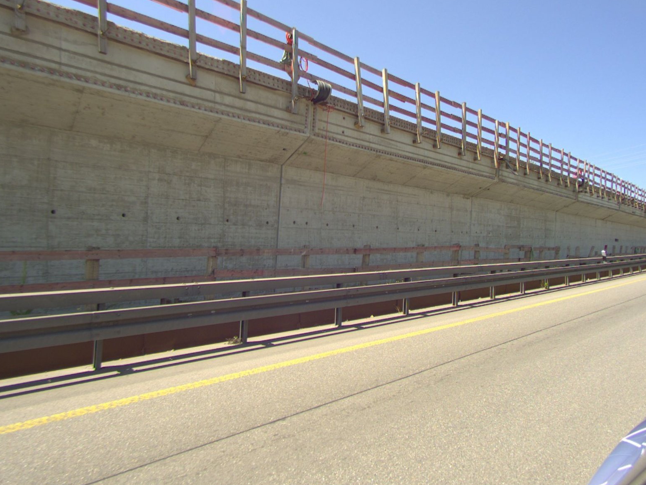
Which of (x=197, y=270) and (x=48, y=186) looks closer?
(x=48, y=186)

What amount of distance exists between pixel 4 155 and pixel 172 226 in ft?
10.2

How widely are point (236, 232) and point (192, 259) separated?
1.25 metres

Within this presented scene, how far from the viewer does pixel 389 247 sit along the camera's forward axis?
11269mm

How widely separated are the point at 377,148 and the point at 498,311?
17.2ft

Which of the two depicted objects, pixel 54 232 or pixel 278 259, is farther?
pixel 278 259

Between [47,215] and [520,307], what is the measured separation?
9.85 metres

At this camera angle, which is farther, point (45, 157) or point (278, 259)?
point (278, 259)

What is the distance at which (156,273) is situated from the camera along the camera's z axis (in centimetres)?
846

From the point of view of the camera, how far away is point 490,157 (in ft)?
53.1

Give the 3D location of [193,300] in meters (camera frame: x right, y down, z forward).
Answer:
(-2.38, 1.04, 7.50)

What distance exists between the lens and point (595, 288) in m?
13.9

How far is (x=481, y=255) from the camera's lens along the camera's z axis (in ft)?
59.2

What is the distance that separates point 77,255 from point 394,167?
927cm

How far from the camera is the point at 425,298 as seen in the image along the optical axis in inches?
415

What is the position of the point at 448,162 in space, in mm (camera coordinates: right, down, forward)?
(4261, -2611, 14213)

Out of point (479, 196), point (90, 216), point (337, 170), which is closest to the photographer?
point (90, 216)

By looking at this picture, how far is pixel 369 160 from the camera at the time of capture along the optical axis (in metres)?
11.9

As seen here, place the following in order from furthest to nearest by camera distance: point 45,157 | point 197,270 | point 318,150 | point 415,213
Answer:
point 415,213 → point 318,150 → point 197,270 → point 45,157

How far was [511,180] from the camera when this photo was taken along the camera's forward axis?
17599mm

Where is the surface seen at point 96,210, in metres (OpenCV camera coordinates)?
(-4.33, -0.59, 7.67)

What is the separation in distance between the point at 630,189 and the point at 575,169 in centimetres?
1278

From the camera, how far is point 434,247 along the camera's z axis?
12685mm
